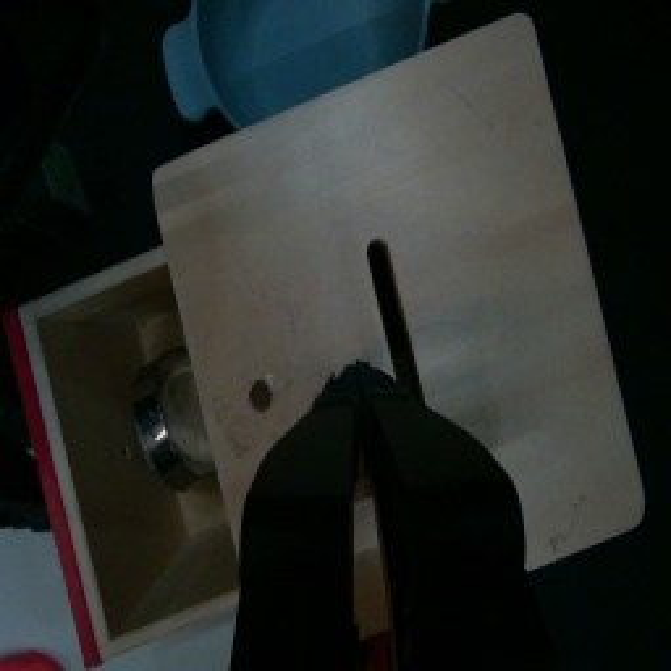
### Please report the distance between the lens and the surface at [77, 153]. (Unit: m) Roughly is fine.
0.27 m

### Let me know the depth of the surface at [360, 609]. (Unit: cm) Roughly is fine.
16 cm

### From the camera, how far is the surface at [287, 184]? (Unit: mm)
161 mm

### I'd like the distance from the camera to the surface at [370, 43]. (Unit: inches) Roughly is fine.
10 in

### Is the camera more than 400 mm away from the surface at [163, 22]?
No

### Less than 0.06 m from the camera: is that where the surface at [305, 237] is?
No

